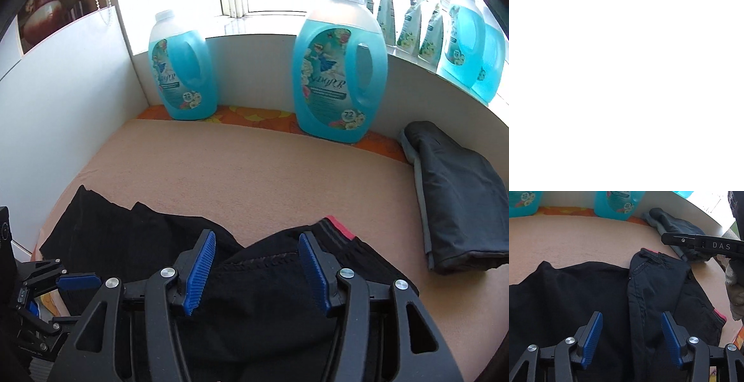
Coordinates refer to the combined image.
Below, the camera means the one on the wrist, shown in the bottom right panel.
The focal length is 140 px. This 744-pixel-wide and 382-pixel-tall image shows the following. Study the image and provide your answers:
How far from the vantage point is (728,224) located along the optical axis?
2.535ft

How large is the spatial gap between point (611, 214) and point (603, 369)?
44.9 centimetres

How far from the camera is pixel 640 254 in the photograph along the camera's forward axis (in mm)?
318

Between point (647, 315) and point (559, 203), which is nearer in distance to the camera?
point (647, 315)

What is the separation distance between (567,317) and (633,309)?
104 millimetres

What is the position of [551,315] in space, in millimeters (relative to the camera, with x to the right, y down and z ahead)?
(-95, 38, 151)

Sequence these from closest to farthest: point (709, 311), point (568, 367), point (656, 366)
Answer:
1. point (568, 367)
2. point (656, 366)
3. point (709, 311)

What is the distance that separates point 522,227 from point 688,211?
29.29 inches

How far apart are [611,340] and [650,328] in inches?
2.84

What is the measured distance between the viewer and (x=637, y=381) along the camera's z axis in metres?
0.14

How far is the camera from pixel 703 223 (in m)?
0.71

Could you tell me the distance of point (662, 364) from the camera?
0.18 metres

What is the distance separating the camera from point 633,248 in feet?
1.19

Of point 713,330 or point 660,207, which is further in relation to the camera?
point 660,207

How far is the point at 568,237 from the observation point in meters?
0.29

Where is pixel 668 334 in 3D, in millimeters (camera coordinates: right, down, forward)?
(31, 36, 92)

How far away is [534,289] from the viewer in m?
0.17

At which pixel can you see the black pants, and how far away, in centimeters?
(551, 309), 15.3 centimeters
